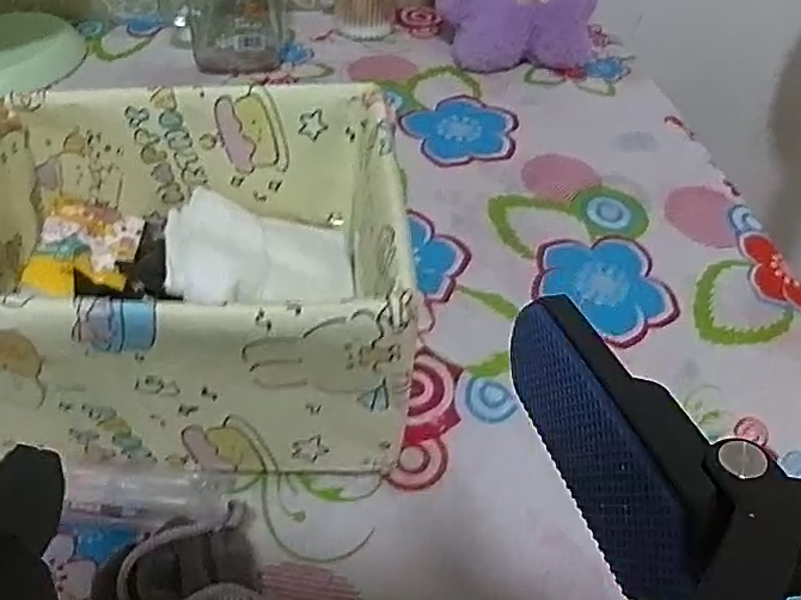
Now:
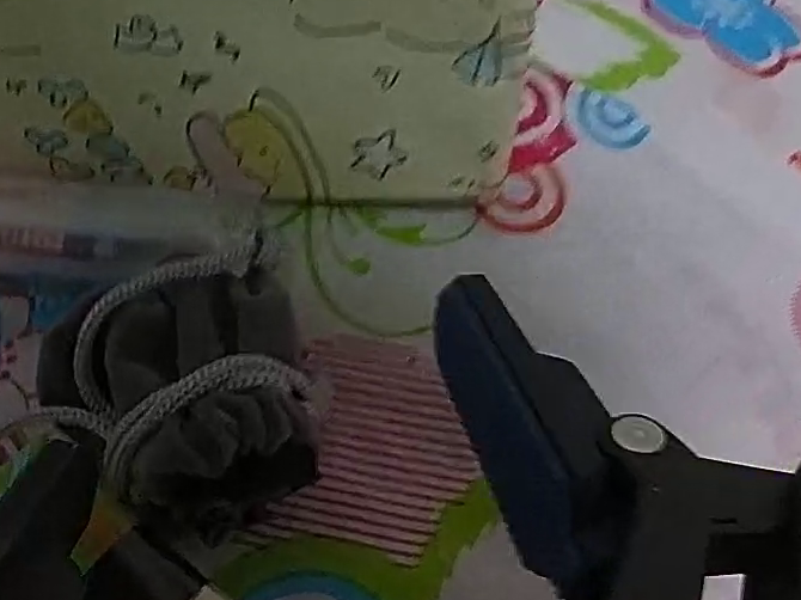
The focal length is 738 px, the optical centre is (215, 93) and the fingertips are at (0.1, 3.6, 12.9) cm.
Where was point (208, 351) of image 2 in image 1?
[201, 580]
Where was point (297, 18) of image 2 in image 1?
[254, 380]
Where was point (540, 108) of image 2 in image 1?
[437, 392]
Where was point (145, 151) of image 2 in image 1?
[152, 444]
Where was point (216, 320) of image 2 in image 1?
[205, 561]
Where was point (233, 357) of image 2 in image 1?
[216, 585]
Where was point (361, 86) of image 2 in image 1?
[297, 413]
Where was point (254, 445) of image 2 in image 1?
out of view
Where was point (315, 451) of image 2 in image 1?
out of view
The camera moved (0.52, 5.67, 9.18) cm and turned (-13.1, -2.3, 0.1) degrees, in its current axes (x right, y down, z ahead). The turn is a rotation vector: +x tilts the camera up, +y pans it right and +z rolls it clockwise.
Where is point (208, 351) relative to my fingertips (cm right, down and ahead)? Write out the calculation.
Match in image 1: (201, 580)
Lens distortion: too large to triangulate
Depth by eye ~ 13.4 cm
Right of the camera ~ -0.1 cm
Down from the camera ~ 4.9 cm
From the fingertips = (right, down, depth) - fingertips = (-0.1, 4.9, 13.4) - (0.1, 3.6, 12.9) = (-0.2, 1.3, 0.5) cm
Would the fingertips close on that exact spot? maybe
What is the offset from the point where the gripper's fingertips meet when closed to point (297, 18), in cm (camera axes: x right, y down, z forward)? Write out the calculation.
Match in image 1: (254, 380)
Lens distortion: too large to triangulate
Depth by eye ~ 15.7 cm
Right of the camera = (x - centre x) * depth / focal length = (297 - 215) * 15.7 / 738 = 1.7 cm
Down from the camera = (y - centre y) * depth / focal length = (18 - 93) * 15.7 / 738 = -1.6 cm
From the fingertips = (right, down, depth) - fingertips = (1.7, -1.6, 15.7) - (0.1, 3.6, 12.9) = (1.6, -5.2, 2.8) cm
Would the fingertips close on that exact spot? no
